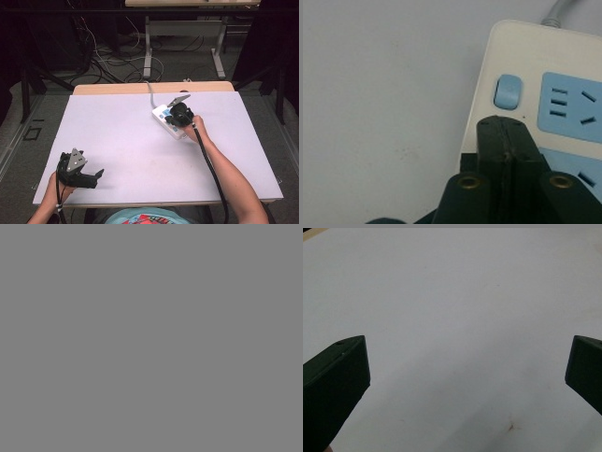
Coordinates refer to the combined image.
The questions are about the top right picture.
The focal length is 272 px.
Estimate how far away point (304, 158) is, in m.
0.142
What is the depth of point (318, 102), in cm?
15.7
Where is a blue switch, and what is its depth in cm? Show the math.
Position in the image: (507, 91)
Endpoints: (496, 90), (520, 94)
Apparent span = √((520 − 496)² + (94 − 90)²) = 24 px
Real span ≈ 1.1 cm
Distance = focal length × real span ÷ apparent span = 272 × 1.1 ÷ 24 = 12.5 cm
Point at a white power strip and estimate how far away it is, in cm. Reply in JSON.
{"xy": [550, 55], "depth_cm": 14.2}
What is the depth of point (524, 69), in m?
0.137
